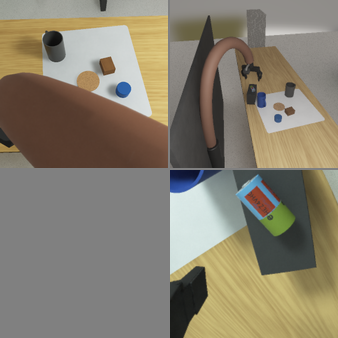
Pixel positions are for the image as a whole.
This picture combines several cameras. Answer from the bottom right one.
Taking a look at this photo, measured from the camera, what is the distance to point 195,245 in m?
0.339

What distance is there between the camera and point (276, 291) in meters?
0.368

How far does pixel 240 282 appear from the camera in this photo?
368mm

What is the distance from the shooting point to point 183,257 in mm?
357

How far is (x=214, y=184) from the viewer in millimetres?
281

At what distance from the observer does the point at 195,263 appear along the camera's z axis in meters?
0.360

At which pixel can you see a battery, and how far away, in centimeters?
[266,206], 16.5 centimeters

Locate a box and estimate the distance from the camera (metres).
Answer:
(288, 184), 0.177 metres

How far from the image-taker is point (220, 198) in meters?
0.290
